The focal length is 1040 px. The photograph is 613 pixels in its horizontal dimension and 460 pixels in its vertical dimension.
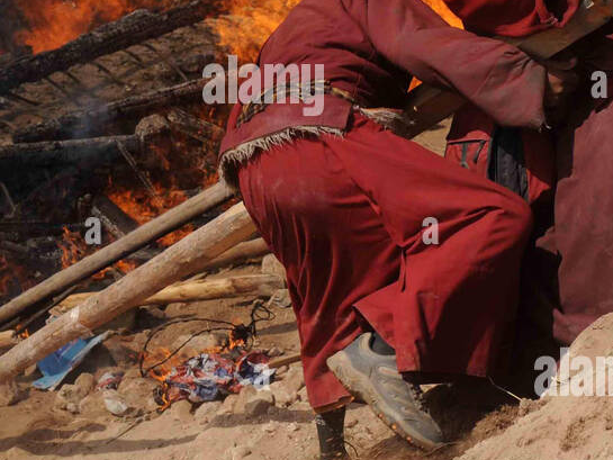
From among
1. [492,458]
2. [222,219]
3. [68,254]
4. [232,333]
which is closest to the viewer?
[492,458]

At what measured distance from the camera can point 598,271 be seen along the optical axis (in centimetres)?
346

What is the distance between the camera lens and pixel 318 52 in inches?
146

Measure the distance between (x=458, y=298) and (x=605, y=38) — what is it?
1.06 metres

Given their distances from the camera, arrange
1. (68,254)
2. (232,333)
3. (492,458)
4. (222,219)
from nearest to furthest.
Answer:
1. (492,458)
2. (222,219)
3. (232,333)
4. (68,254)

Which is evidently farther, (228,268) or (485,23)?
(228,268)

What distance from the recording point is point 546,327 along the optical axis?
12.0 feet

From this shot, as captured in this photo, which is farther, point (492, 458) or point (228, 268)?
point (228, 268)

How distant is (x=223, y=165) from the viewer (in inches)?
144

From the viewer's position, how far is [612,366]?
10.6 ft

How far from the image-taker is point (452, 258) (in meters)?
3.35

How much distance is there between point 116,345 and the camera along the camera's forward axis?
5.85 m

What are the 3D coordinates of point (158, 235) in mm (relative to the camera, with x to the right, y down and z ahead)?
(-718, 25, 5000)

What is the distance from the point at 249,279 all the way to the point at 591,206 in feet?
7.84

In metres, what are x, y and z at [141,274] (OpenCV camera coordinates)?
(-0.68, 0.18, 4.25)

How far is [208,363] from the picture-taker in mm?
5449

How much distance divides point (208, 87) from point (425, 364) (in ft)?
16.4

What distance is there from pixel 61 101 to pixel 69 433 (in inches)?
141

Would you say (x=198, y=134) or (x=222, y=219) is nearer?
(x=222, y=219)

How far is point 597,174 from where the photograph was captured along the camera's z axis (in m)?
3.43

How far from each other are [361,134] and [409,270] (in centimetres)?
49

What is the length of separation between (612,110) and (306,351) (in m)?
1.32

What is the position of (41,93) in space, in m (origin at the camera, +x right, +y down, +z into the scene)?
(-2.13, -1.09, 8.17)
